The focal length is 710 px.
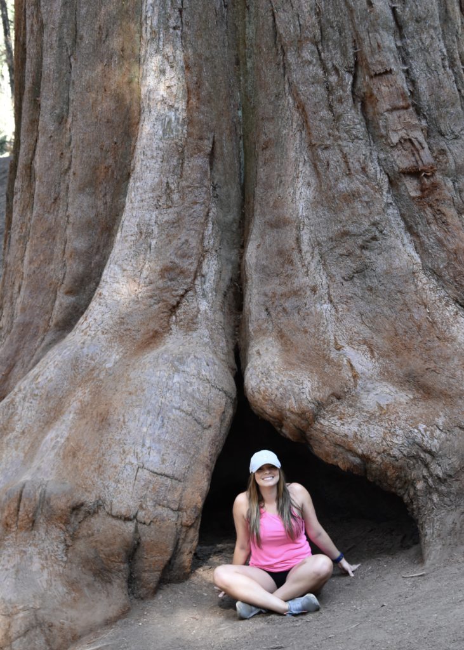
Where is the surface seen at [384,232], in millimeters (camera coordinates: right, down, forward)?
(956, -584, 4473)

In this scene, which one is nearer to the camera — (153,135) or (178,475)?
(178,475)

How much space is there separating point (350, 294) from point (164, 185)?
1.51m

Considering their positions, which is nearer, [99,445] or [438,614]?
[438,614]

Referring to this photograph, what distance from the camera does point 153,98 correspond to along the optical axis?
197 inches

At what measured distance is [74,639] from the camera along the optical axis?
3.61m

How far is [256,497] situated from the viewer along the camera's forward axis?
3.92m

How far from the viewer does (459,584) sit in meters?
3.41

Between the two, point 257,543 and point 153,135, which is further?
point 153,135

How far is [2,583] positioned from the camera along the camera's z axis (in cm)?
370

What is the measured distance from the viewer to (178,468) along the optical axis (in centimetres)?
407

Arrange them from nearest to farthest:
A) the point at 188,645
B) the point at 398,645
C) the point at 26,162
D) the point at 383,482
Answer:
the point at 398,645 < the point at 188,645 < the point at 383,482 < the point at 26,162

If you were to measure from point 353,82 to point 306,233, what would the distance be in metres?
1.02

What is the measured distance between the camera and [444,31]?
470 cm

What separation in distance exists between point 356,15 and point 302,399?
8.28 feet

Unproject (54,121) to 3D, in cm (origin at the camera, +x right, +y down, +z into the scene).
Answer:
(-142, -162, 568)

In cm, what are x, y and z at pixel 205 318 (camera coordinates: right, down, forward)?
(-17, -4, 476)

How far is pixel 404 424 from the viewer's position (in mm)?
3930

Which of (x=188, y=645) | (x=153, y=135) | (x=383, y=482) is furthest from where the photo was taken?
(x=153, y=135)

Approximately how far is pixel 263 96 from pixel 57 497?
9.97ft

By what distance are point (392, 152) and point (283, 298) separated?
1.15 m

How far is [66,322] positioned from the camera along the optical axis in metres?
5.14

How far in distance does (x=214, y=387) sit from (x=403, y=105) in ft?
7.04
